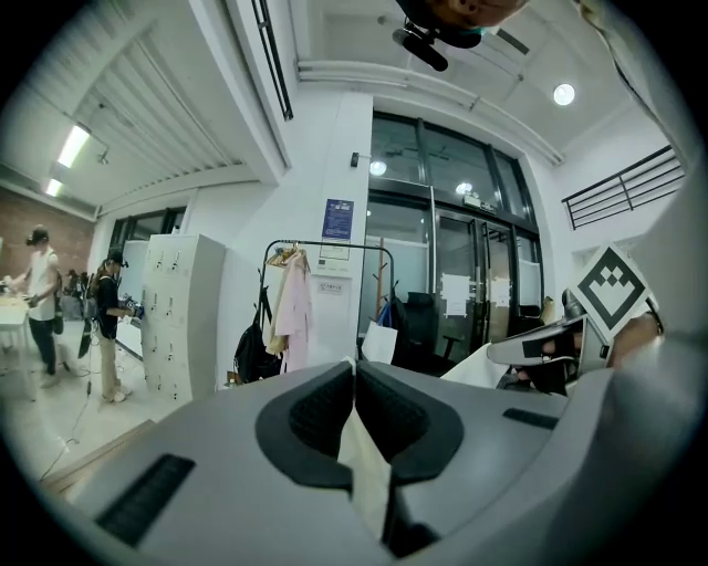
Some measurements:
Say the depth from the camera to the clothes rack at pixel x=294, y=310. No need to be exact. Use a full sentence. The scene depth at the clothes rack at pixel x=294, y=310 is 1.1 m.
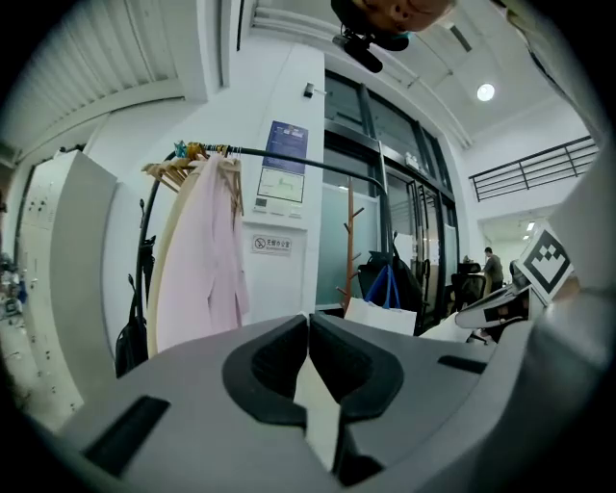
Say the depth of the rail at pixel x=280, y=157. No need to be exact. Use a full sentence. The scene depth at the rail at pixel x=280, y=157 is 0.5 m.
